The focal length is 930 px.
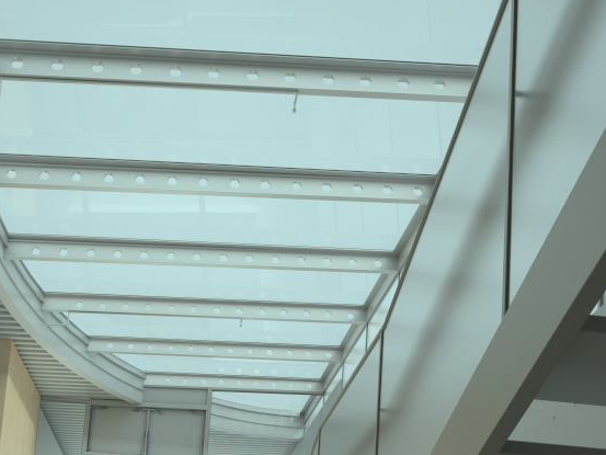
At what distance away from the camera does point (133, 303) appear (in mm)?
12528

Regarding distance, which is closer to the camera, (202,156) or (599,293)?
(599,293)

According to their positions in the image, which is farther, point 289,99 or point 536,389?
point 289,99

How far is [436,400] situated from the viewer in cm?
292

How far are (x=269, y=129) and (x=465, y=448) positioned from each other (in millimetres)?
6709

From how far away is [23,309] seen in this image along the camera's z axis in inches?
456

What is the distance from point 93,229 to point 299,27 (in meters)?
3.96

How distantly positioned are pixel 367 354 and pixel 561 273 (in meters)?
2.14

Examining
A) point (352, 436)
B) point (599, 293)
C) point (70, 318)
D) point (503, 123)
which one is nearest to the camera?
point (599, 293)

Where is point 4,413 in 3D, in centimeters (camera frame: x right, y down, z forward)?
(-396, 233, 1214)

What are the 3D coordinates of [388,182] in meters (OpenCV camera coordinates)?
(0.83, -0.39, 9.84)

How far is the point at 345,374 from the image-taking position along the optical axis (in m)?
14.0

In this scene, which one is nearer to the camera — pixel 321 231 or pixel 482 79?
pixel 482 79

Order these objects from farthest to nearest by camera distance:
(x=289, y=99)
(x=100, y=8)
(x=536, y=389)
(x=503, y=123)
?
(x=289, y=99) > (x=100, y=8) > (x=503, y=123) > (x=536, y=389)

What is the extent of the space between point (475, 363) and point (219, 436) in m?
13.2

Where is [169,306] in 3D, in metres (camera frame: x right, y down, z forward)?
(-1.79, 1.01, 12.86)

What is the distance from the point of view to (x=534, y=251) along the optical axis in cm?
231

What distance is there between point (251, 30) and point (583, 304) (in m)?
6.08

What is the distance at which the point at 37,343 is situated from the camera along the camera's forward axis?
41.7 ft

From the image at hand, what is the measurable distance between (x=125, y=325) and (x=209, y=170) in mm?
4610

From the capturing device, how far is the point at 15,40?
306 inches

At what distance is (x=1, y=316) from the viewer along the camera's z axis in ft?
38.5

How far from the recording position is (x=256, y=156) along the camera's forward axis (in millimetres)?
9407
